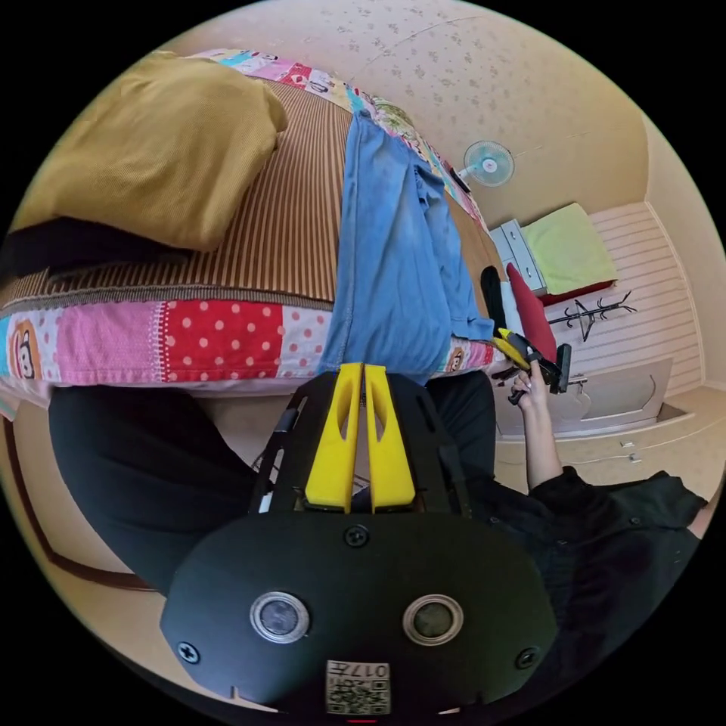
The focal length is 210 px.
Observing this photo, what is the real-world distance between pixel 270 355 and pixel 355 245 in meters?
0.266

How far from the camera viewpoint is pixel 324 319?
1.022 ft

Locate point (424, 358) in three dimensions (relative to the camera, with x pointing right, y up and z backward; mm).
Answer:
(135, 27, -483)

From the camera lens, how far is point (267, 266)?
25.8cm

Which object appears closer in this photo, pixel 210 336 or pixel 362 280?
pixel 210 336

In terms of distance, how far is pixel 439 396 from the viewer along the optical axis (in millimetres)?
697

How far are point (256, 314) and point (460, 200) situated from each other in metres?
1.679

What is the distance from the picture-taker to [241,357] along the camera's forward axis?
24.5 cm

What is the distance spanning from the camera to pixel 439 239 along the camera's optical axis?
2.213ft

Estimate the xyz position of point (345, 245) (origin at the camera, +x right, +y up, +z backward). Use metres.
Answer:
(-0.037, 0.230, -0.355)

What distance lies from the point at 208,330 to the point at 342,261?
0.243 meters

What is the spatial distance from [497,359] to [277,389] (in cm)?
92.1

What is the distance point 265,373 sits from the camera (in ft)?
0.925

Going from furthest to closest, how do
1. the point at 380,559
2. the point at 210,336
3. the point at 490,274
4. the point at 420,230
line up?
the point at 490,274
the point at 420,230
the point at 210,336
the point at 380,559

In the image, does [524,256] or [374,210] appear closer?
[374,210]

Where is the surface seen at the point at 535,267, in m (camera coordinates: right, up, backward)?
(2.124, 1.293, -1.989)

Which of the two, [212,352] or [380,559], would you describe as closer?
[380,559]

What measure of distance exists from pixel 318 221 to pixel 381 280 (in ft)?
0.543

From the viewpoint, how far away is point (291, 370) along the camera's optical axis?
0.308 metres

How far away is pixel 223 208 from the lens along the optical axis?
5.29 inches

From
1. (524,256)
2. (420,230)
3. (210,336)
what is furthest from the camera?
(524,256)

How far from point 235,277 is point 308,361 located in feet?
0.517

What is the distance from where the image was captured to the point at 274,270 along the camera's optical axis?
264 mm
